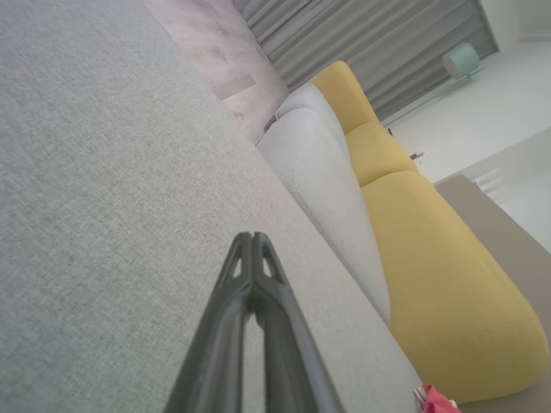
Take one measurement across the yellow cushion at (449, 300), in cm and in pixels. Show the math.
Physical size ≈ 110.1 cm
Opposite edges: (372, 182), (509, 393)
Size in the image = √((509 − 372)² + (393 − 182)²) = 252 px
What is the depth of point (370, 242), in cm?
89.8
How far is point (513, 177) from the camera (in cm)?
164.0
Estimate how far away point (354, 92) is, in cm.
251.1
